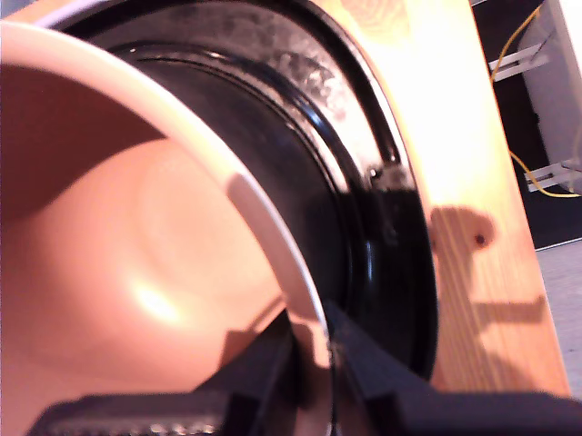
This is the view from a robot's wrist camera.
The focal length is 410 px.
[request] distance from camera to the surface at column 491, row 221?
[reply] About 11.0 in from the camera.
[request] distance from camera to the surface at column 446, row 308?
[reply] About 11.5 in from the camera.
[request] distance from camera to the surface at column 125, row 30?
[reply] About 6.7 in from the camera.
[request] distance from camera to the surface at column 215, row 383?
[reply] About 3.3 in from the camera.
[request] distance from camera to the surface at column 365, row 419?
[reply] About 3.0 in from the camera.
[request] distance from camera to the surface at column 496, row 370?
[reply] About 11.4 in from the camera.
